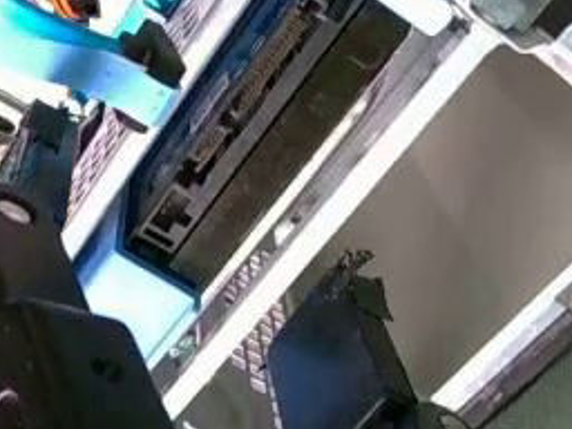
### camera distance: pixel <508, 65> less than pixel <264, 146>?
no

### distance camera pixel <282, 63>
Measure in centimeters.
16.5 centimeters

### Depth-wise, which is further back, pixel <499, 79> or pixel <264, 425>?
pixel <499, 79>

### Kindly provide the distance between pixel <282, 63> and pixel <566, 358>. Measure in centimeters.
7.7 centimeters

